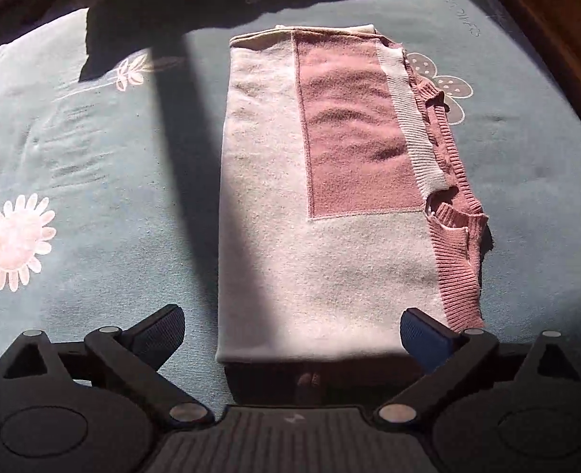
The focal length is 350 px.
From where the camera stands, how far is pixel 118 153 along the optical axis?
0.41 meters

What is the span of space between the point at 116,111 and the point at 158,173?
0.14 meters

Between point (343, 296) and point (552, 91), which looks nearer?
point (343, 296)

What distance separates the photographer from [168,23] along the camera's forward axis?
522 mm

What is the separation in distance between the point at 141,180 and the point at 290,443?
1.306ft

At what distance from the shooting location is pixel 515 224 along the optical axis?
0.37m

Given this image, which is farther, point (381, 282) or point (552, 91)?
point (552, 91)

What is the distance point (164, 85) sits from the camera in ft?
1.49

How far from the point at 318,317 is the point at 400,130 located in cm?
23.4

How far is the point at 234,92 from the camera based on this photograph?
1.398ft

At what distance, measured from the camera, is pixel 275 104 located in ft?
1.37

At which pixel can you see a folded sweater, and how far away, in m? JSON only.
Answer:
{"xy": [331, 196], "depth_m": 0.361}

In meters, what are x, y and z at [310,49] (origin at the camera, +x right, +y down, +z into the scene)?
(0.028, -0.262, 0.453)

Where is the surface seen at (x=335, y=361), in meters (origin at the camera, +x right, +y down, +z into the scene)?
(0.041, 0.113, 0.307)

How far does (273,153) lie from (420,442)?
364 mm

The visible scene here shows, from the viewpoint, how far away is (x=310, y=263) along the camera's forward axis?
0.34m

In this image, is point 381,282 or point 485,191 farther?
point 485,191

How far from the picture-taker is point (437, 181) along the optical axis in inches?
14.50

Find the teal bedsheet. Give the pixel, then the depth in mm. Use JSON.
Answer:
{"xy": [78, 167], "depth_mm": 407}
